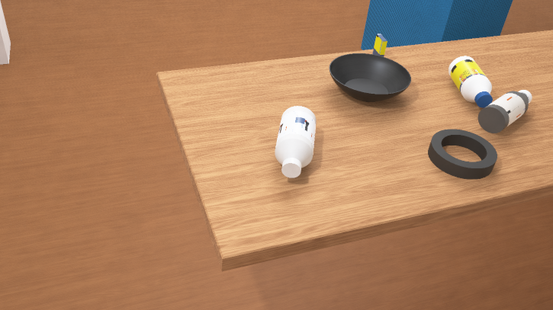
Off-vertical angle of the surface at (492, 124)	0 degrees
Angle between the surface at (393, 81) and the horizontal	43 degrees
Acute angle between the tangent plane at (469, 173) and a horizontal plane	90 degrees
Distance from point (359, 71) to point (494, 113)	28.2 cm
